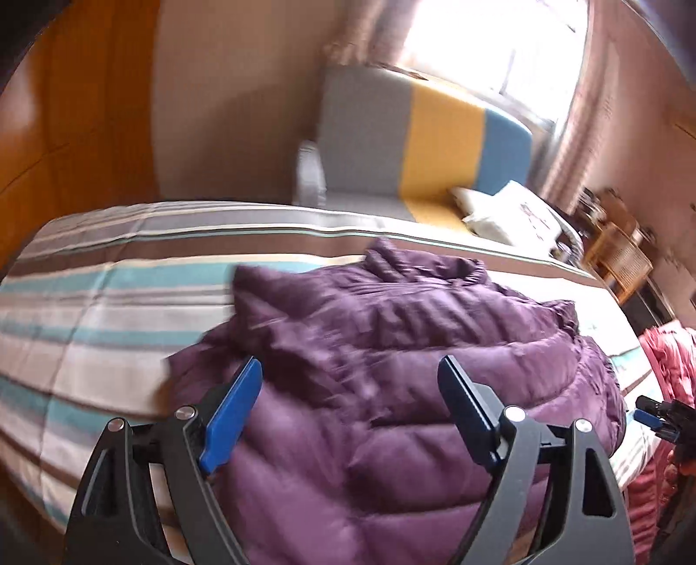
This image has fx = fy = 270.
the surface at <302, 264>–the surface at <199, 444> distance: 28.6 cm
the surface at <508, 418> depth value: 6.4 cm
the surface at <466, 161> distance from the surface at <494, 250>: 79.7 cm
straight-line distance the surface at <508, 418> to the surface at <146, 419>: 25.3 cm
